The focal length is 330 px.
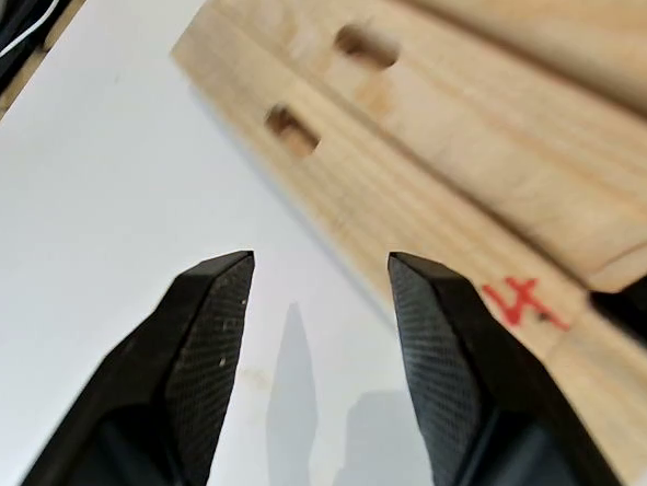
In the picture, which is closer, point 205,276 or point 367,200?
point 205,276

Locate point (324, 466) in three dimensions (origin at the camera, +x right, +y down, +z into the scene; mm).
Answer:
(0, 76, 111)

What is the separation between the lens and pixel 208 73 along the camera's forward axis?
0.170 m

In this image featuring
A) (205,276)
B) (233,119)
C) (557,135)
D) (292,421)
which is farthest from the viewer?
(233,119)

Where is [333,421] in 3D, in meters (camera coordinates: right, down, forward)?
(0.003, 0.062, 0.114)

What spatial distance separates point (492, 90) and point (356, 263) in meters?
0.071

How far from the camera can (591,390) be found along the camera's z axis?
8.4 cm

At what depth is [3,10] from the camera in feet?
1.212

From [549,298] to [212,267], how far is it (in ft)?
0.300

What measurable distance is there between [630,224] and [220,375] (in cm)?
11.0

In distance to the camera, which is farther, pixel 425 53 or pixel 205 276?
pixel 425 53

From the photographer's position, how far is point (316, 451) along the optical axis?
0.373 feet

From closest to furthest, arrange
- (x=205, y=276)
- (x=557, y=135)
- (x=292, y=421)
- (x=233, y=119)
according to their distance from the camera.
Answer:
(x=205, y=276) → (x=557, y=135) → (x=292, y=421) → (x=233, y=119)

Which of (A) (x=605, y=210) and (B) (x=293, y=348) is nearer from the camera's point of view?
(A) (x=605, y=210)

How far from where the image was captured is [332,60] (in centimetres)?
14.0

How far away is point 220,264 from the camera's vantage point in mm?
84

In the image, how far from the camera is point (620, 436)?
3.13 inches

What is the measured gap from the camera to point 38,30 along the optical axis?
36.1 centimetres

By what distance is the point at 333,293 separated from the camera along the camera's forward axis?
0.417 ft

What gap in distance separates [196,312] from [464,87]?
0.109 metres

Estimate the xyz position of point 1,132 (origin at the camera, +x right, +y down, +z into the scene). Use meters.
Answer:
(-0.327, -0.112, 0.334)

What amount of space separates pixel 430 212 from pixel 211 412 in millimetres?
86

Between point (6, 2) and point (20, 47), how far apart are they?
67mm
